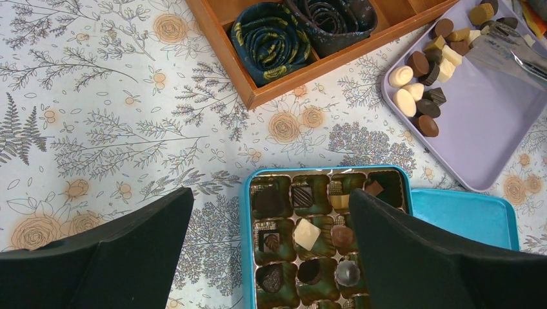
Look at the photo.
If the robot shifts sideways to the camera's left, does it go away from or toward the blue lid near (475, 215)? away from
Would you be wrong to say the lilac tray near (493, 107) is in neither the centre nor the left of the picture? no
